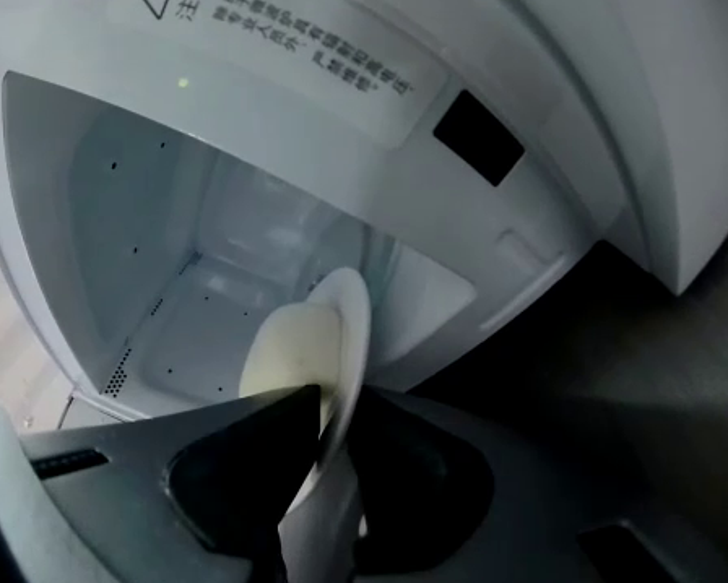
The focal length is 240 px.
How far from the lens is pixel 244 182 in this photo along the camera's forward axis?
0.297 m

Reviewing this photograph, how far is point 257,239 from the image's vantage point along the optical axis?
14.52 inches

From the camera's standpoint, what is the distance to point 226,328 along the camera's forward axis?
31.2 cm

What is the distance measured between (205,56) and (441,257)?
7.6cm

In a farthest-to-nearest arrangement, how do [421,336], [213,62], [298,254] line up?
[298,254]
[421,336]
[213,62]

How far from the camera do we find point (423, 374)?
0.407 feet

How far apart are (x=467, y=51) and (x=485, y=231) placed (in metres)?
0.045

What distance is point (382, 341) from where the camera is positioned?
121 millimetres

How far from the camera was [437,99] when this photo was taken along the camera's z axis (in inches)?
1.60

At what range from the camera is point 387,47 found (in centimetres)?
3.3

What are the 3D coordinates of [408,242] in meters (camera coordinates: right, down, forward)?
(0.012, -0.013, 0.065)

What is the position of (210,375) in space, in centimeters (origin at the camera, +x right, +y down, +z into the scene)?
(-18.1, 10.6, 25.7)

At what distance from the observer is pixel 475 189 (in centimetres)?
5.6

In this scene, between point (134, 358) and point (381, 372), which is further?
point (134, 358)

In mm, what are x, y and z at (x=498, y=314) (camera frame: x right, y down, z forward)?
(52, 9, 92)

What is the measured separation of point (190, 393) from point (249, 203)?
26.7cm

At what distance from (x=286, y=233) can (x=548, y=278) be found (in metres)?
0.356

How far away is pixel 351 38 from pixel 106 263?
0.252 meters

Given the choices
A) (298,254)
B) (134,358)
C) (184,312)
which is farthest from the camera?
(298,254)

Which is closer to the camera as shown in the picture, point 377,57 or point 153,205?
point 377,57

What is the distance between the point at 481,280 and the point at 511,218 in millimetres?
23

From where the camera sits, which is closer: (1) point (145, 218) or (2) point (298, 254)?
(1) point (145, 218)

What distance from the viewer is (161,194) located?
0.188 m
